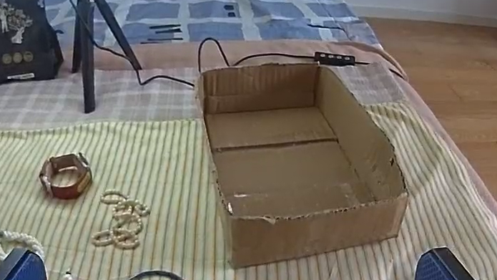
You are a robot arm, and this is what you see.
What translation vector, in cm, points from the camera to the brown watch? Axes: x right, y down, z forward.
Answer:
-18.2, 6.1, 46.6
